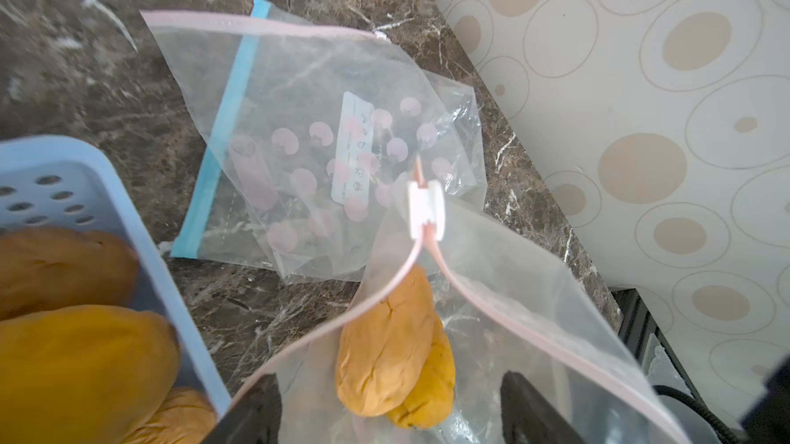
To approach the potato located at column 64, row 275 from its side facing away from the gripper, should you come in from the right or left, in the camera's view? Left
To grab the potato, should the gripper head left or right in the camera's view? Left
